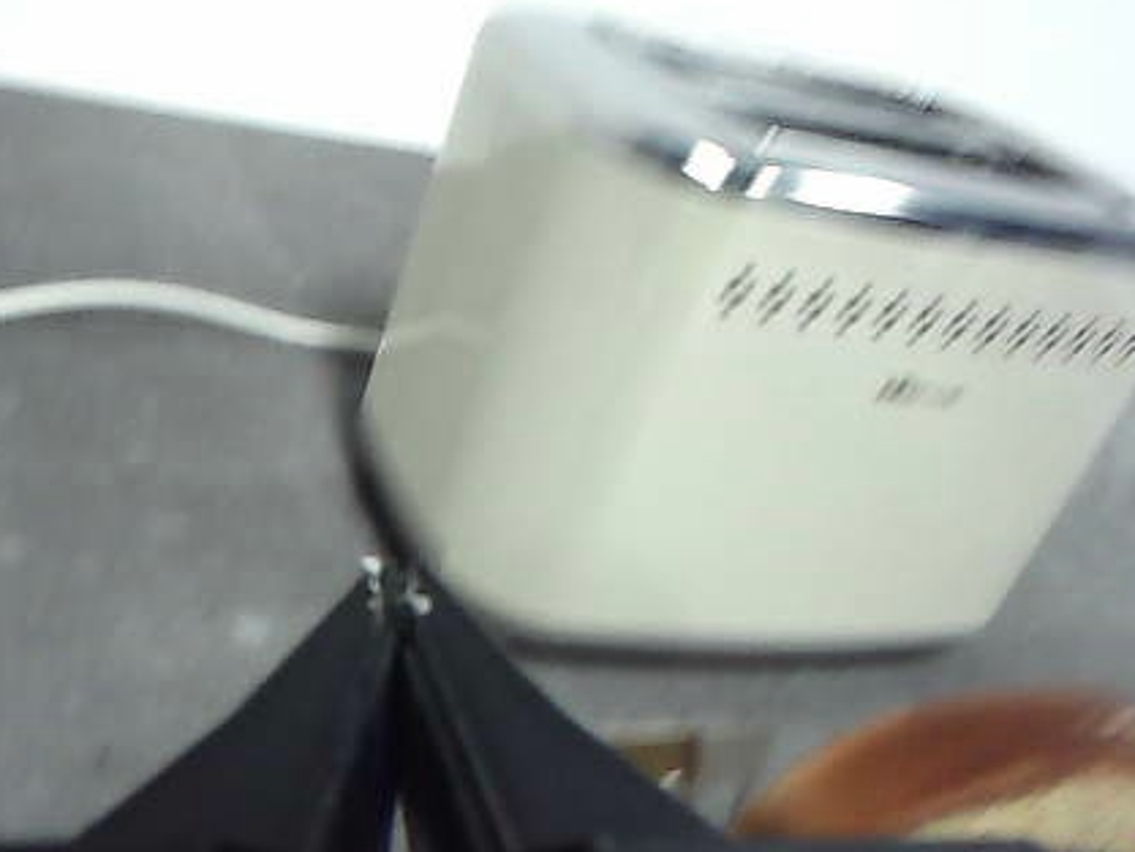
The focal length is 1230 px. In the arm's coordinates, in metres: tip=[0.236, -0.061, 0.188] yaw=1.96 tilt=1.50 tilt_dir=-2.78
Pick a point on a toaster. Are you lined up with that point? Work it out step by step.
Toaster: at (771, 368)
Where the gripper would land if lowered vertically: below the image
Error right in the image ≈ 0.124 m
Error up in the image ≈ 0.214 m
Image right, in the arm's axes = (cos(yaw), sin(yaw)) = (cos(1.96), sin(1.96)) = (-0.379, 0.925)
Image up, in the arm's axes = (-sin(yaw), cos(yaw)) = (-0.925, -0.379)
Move = error right · image right + error up · image up = 0.124 · (-0.379, 0.925) + 0.214 · (-0.925, -0.379) = (-0.245, 0.034) m
New position = tip + move = (0.236, -0.061) + (-0.245, 0.034) = (-0.009, -0.027) m
Length of the move = √((-0.245)² + 0.034²) = 0.247 m
Lined up (within 0.02 m)? 0.247 ≥ 0.02, so no
